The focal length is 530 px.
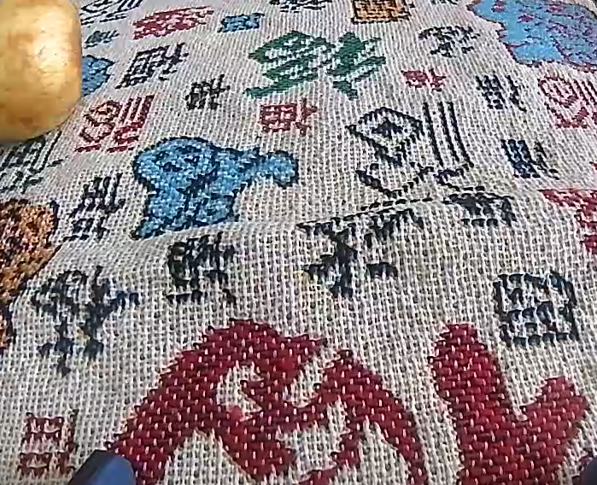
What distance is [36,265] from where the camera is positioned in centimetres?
15.6

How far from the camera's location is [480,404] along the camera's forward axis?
11.2cm

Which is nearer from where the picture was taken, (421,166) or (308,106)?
(421,166)

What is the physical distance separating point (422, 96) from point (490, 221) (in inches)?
3.16

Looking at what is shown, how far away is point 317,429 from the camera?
0.112 m

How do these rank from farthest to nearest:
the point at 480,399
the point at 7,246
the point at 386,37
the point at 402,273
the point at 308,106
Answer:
the point at 386,37
the point at 308,106
the point at 7,246
the point at 402,273
the point at 480,399

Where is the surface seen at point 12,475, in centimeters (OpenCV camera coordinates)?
(-7.4, 5.5, 10.9)

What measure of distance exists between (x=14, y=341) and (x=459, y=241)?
0.129 m

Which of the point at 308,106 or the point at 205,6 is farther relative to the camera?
the point at 205,6

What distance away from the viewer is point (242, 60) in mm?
233

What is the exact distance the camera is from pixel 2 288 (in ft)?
0.493

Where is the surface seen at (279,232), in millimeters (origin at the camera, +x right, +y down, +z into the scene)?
(-5, -3, 143)

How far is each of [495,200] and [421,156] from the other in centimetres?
3.8

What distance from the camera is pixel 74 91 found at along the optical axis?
194 mm

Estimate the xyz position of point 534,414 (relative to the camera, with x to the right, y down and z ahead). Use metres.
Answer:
(0.055, 0.039, 0.109)

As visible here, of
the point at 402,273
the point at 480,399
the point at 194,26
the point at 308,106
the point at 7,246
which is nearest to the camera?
the point at 480,399

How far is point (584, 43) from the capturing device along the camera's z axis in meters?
0.236

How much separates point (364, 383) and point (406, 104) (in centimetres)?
11.8

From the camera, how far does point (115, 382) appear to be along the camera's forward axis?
0.413ft

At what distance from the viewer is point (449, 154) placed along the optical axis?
175 millimetres

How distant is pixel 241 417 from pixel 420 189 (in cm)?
9.0

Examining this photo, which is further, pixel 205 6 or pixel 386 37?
pixel 205 6

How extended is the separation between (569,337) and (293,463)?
77mm
